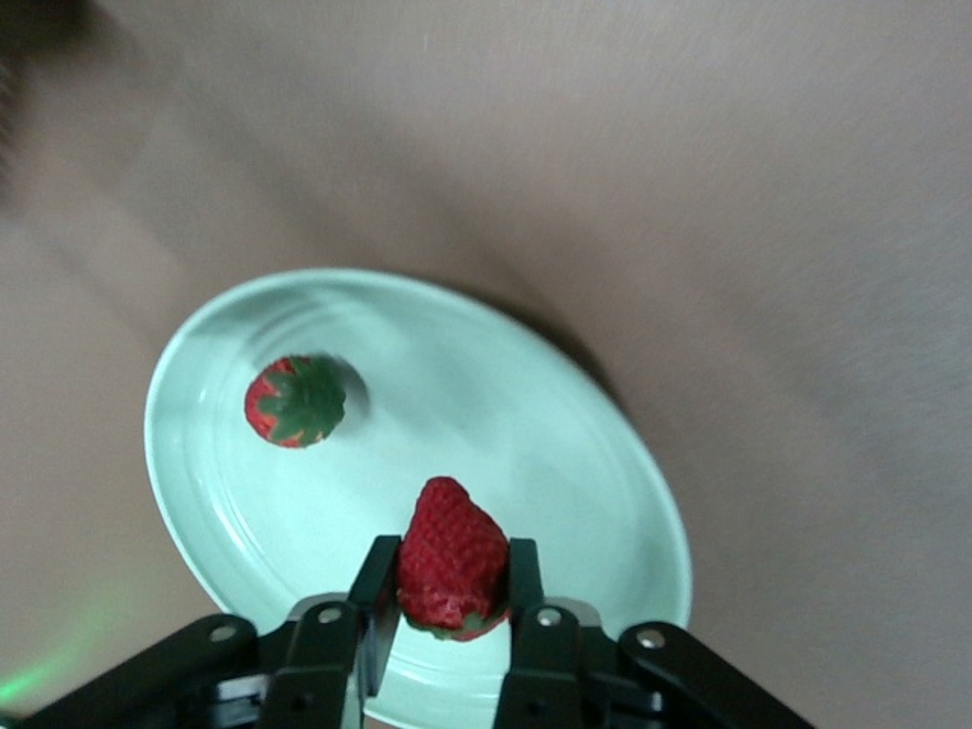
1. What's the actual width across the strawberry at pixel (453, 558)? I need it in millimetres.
26
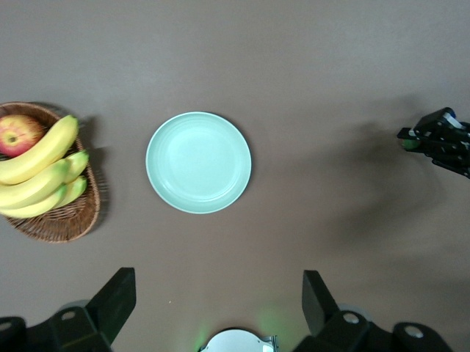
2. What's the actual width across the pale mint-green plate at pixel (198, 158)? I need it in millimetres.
197
